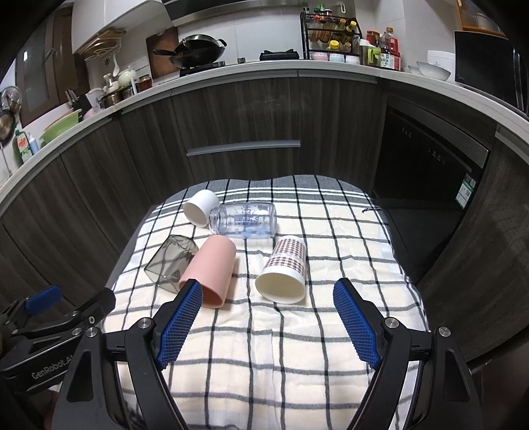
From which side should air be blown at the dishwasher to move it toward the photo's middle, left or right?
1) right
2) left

1) right

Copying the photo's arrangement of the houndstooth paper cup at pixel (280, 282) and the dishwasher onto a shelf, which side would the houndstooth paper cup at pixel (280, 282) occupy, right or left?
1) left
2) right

1) left

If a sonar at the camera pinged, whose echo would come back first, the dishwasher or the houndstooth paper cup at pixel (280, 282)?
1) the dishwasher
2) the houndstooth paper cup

2) the houndstooth paper cup

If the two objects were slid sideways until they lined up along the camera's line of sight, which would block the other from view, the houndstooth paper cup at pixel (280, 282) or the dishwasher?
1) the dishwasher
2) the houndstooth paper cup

2) the houndstooth paper cup

